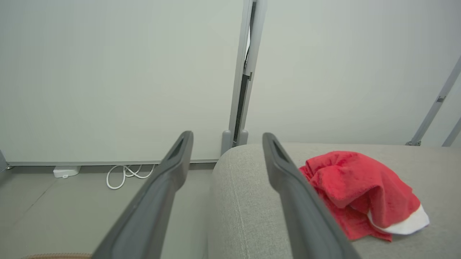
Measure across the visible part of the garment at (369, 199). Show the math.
Physical size ≈ 14.1 cm
Opposite edges: (336, 151), (394, 234)
Size in the image = √((394 - 336)² + (234 - 151)²) = 101 px
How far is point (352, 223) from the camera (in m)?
0.25
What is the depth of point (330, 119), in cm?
84.9
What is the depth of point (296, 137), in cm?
87.6
